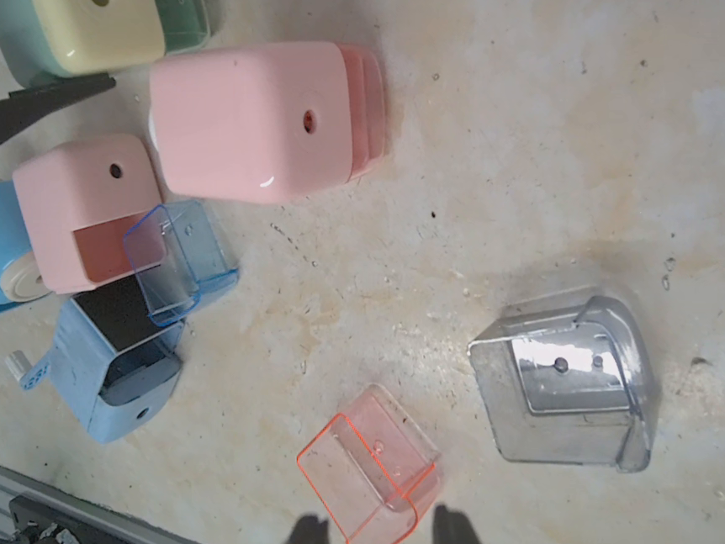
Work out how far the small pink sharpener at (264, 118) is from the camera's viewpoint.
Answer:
Approximately 19.5 cm.
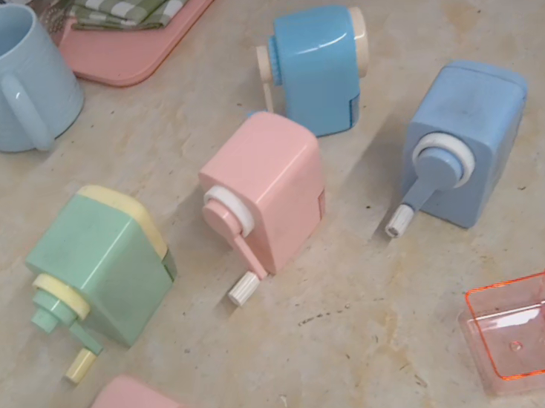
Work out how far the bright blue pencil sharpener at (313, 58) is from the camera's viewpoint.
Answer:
Approximately 34.7 cm.
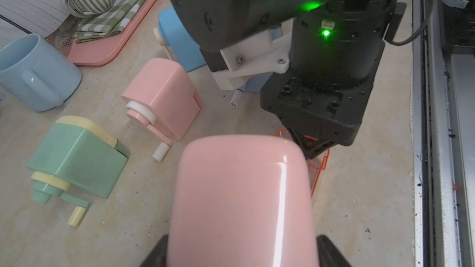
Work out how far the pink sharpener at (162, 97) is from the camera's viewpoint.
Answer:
Approximately 24.7 cm.
